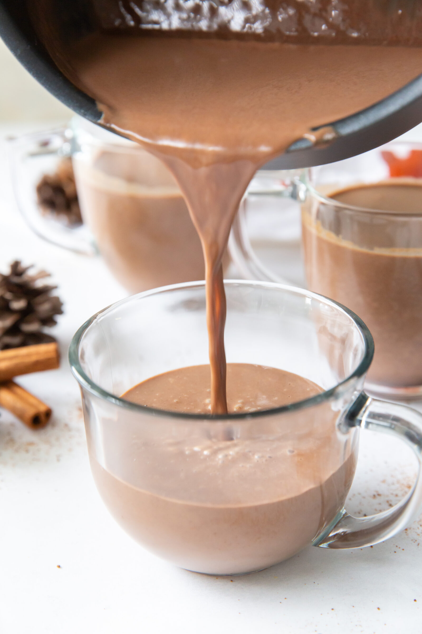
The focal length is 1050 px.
- If I'm looking through this camera, how far away is the glass rim of mug at (220, 416)? Use centimetres.
= 35.9
- Which has the larger distance to the camera, the second glass mug of hot chocolate at (111, 205) or the pine cone at (60, 194)?
= pine cone
- What depth would a depth sensor at the camera report for pixel (409, 43)? Use centimetres.
= 39.8
- What's the length of the vector from the pine cone at (60, 194) to the glass rim of mug at (220, 416)? Use centimetres.
= 34.4
- Can you tell how far pixel (257, 82) is from the camera? Use centimetres.
= 41.5
- Depth to pixel (370, 275), please. Use centimetres.
= 46.8
- Quick one: depth of pixel (265, 323)? Use centimetres.
= 45.6
